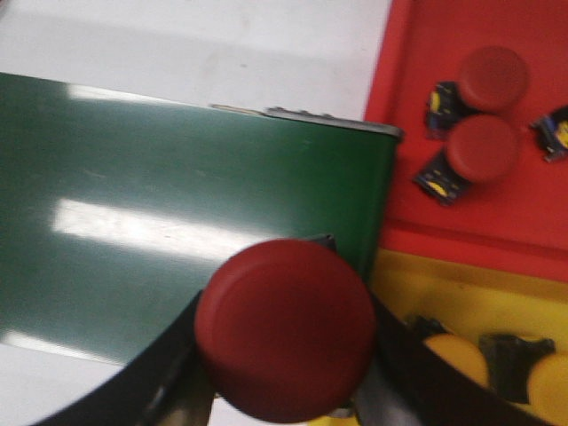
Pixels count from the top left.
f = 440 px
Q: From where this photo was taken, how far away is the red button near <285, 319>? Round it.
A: It's 9 centimeters away.
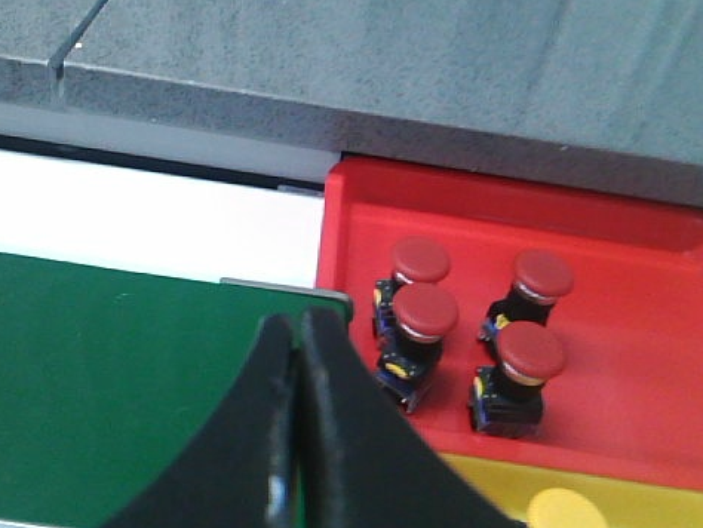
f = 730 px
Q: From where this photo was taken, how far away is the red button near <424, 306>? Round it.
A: It's 42 centimeters away.
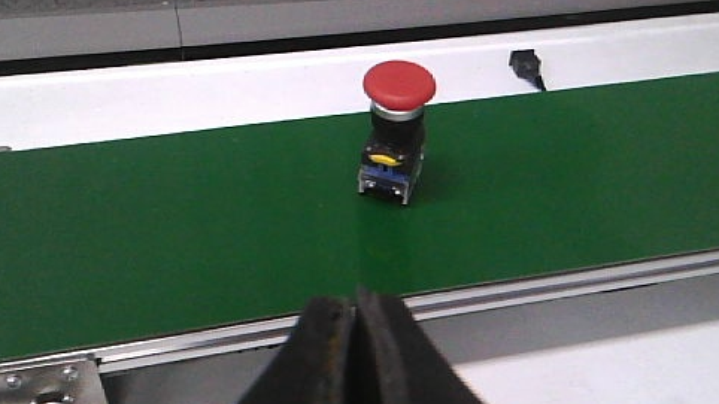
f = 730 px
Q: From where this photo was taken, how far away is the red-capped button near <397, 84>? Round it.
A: It's 37 centimeters away.
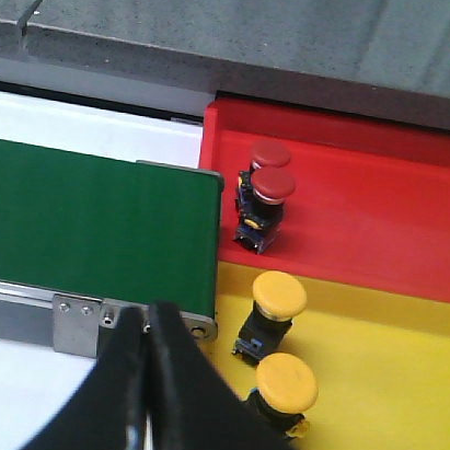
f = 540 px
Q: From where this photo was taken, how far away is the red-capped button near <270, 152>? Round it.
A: It's 49 centimeters away.
